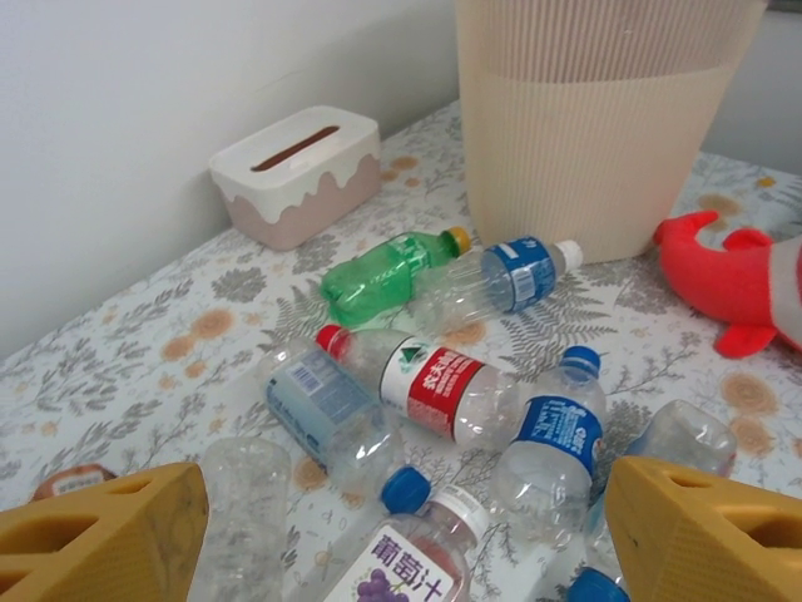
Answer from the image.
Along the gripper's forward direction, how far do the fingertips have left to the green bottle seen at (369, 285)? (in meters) 0.347 m
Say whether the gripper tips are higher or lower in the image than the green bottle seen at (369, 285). Lower
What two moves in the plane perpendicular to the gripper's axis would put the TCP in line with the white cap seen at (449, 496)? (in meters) 0.030 m right, then 0.175 m down
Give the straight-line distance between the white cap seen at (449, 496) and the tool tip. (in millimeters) 240 mm
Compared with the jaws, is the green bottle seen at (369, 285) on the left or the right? Left
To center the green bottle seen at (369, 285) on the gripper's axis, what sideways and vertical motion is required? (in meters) 0.030 m left, then 0.110 m down
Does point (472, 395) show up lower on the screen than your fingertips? No
